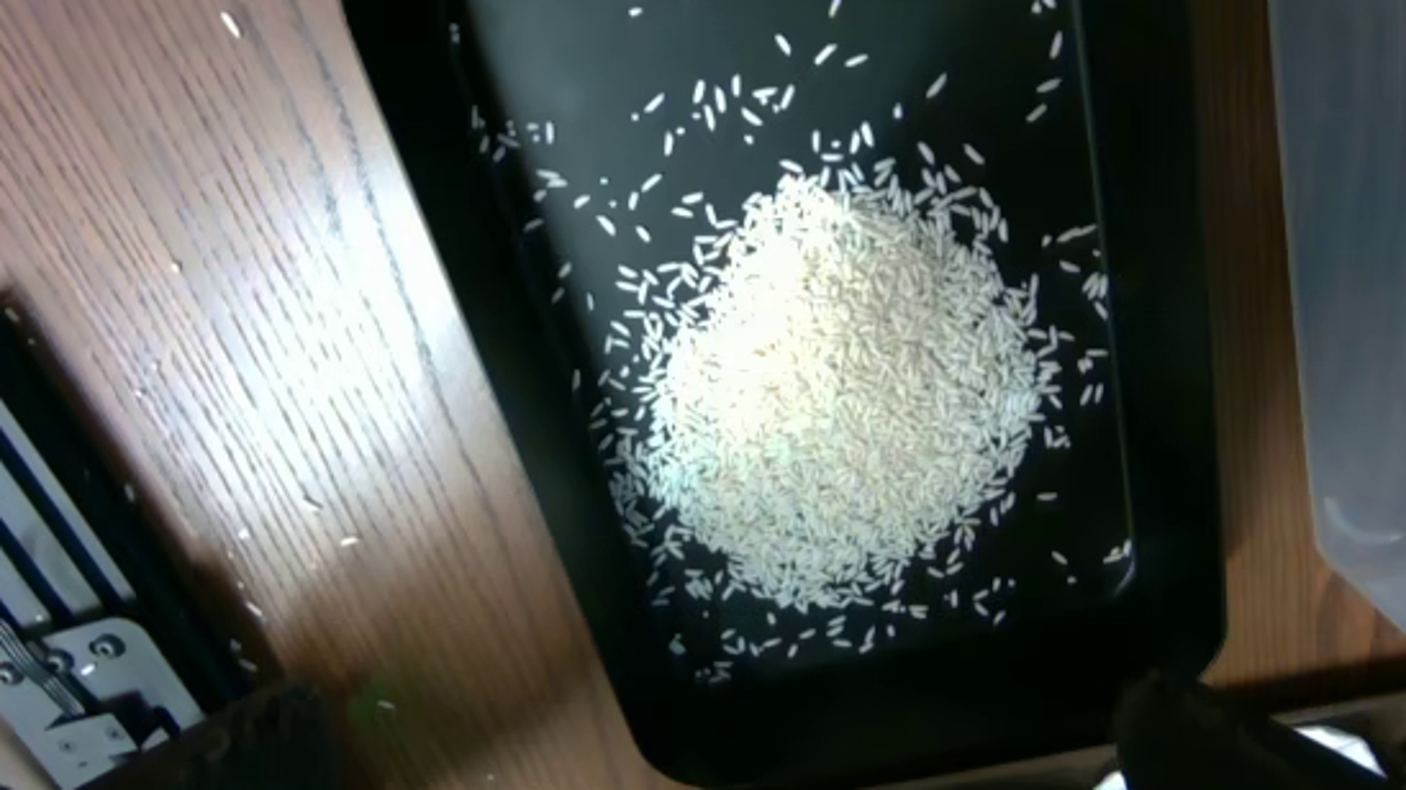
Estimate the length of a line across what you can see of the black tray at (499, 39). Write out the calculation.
Actual size ≈ 19.9 cm
Edges: (490, 378), (1207, 336)
Size in the image = sqrt((1207 - 490)^2 + (378 - 336)^2) = 718 px
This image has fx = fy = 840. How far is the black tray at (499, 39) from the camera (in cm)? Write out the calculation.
Depth = focal length * actual size / size in the image = 840 * 19.9 / 718 = 23.3 cm
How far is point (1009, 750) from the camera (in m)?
0.297
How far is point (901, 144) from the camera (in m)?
0.234
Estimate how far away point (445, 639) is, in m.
0.310
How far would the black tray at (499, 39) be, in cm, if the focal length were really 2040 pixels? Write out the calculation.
Depth = focal length * actual size / size in the image = 2040 * 19.9 / 718 = 56.5 cm
